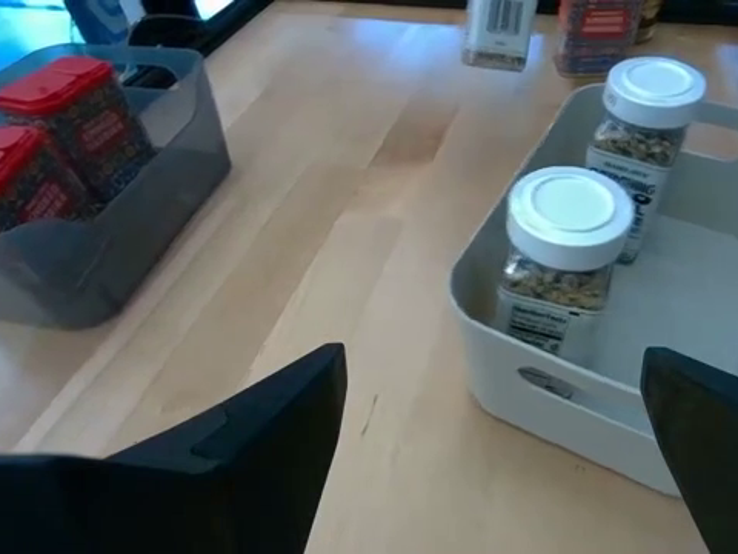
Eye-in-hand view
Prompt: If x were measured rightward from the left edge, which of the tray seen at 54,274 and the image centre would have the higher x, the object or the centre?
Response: The centre.

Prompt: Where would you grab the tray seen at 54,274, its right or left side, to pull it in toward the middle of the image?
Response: Right.

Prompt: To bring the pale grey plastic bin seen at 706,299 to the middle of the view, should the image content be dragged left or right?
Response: Left.

